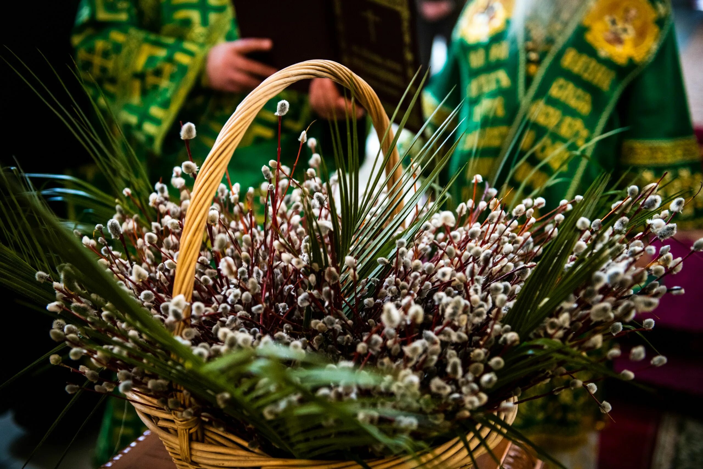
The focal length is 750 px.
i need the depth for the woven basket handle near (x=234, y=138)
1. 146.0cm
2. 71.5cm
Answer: 2
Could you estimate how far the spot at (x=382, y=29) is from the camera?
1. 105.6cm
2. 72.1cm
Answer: 1
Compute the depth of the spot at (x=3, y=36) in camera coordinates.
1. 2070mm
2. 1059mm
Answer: 2
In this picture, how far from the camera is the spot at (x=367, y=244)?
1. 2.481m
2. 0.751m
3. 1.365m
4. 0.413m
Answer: 2
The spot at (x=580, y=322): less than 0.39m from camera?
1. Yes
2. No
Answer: 2
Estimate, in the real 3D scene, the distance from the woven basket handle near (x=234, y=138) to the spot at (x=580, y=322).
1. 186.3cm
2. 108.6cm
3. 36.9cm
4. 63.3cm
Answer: 3
